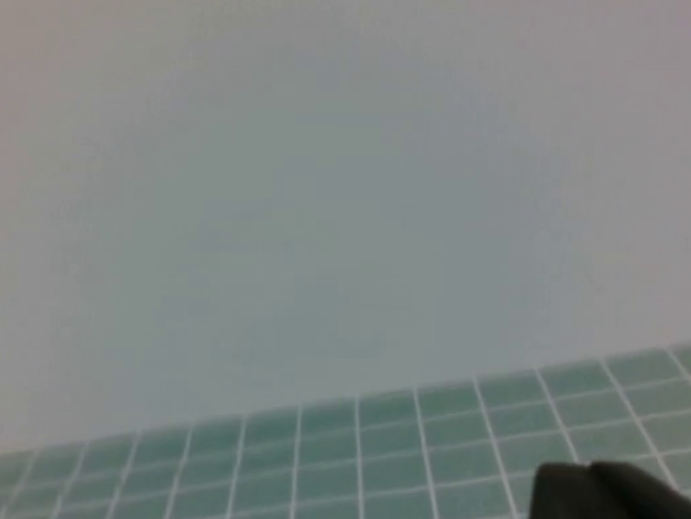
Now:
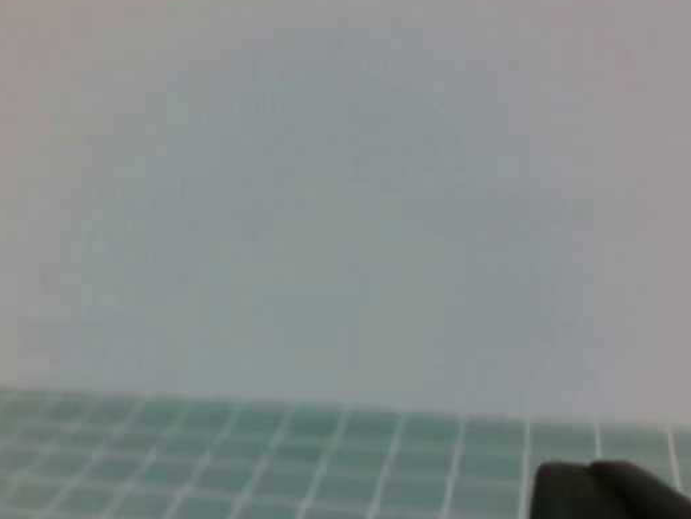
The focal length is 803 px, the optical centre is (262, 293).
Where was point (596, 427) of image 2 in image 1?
[415, 394]
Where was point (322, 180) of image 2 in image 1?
[123, 215]
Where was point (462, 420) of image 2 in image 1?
[299, 414]
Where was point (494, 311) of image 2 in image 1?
[306, 307]
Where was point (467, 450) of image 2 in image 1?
[307, 440]
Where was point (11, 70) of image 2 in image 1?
out of view
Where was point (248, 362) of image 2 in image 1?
[90, 403]
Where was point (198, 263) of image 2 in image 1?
[18, 316]
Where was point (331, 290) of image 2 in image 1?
[155, 317]
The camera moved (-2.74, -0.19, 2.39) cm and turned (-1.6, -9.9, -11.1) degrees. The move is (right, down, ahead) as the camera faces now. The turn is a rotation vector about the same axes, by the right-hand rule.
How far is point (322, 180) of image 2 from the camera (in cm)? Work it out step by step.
In image 1: (123, 215)
Lens distortion: small
With the camera's turn undone = (123, 215) rotated by (1.6, 9.9, 11.1) degrees = (282, 182)
Parallax in x = 282 - 322 = -40 px
Pixels from centre = 282 - 262 = 20 px
Depth = (focal length * move right - pixels from centre * move ahead) / parallax = (803 * (-2.74) - 20 * 2.39) / (-40) = (-2200.22 - 47.8) / (-40) = -2248.02 / (-40) = 56.2 cm
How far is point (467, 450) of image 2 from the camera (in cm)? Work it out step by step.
In image 1: (307, 440)
Lens distortion: small
With the camera's turn undone = (307, 440) rotated by (1.6, 9.9, 11.1) degrees = (420, 440)
Parallax in x = 420 - 467 = -47 px
Pixels from centre = 420 - 262 = 158 px
Depth = (focal length * move right - pixels from centre * move ahead) / parallax = (803 * (-2.74) - 158 * 2.39) / (-47) = (-2200.22 - 377.62) / (-47) = -2577.84 / (-47) = 54.8 cm
